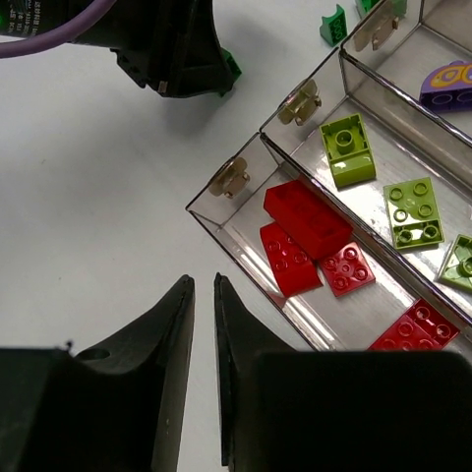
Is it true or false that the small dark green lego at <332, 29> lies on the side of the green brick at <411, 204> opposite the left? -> False.
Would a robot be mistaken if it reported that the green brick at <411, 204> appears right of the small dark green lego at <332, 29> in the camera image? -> No.
